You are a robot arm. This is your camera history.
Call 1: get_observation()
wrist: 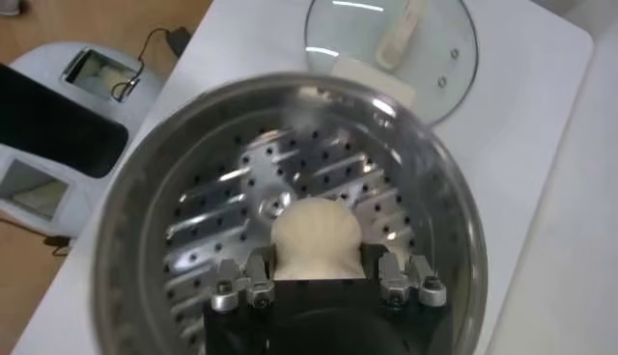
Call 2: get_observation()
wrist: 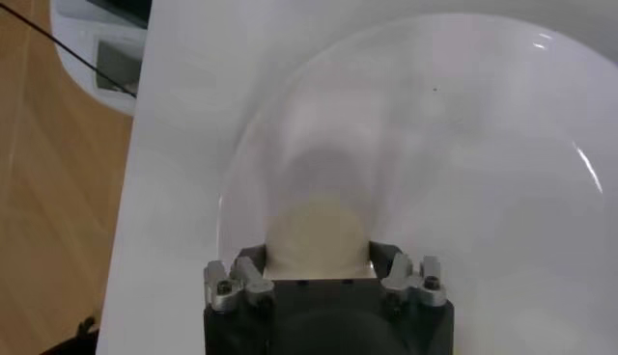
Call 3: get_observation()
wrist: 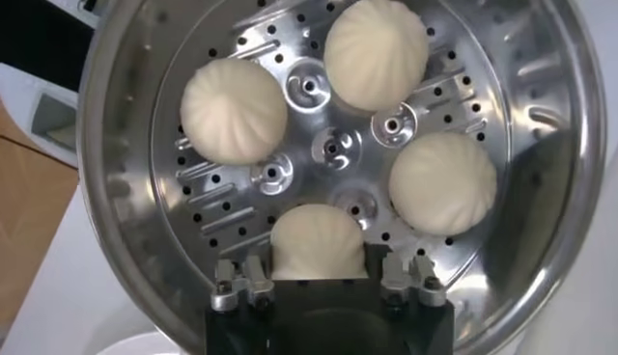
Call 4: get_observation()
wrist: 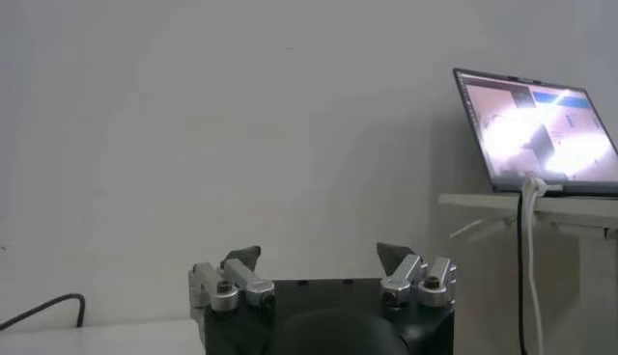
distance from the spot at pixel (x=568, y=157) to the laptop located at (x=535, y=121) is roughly 0.092 meters
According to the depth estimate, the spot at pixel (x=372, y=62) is 0.641 meters from the camera.
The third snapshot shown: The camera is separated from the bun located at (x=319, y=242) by 0.223 meters.
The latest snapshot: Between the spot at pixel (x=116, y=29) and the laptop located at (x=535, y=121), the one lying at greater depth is the laptop located at (x=535, y=121).
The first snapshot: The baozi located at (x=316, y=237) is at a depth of 0.227 meters.
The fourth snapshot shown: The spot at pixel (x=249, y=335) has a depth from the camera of 0.128 meters.
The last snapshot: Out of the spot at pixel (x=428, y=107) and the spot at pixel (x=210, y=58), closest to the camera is the spot at pixel (x=210, y=58).
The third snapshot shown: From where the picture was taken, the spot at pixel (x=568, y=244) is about 0.187 meters away.
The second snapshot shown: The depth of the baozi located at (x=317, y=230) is 0.230 meters.
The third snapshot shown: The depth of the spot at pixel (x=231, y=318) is 0.141 meters.
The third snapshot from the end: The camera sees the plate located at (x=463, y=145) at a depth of 0.230 meters.
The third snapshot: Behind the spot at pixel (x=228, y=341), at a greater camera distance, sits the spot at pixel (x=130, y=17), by 0.051 meters.
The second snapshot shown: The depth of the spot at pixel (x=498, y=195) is 0.228 meters.
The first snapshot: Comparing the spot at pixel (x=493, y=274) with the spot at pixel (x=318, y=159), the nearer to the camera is the spot at pixel (x=318, y=159).
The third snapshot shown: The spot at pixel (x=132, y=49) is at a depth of 0.198 meters.
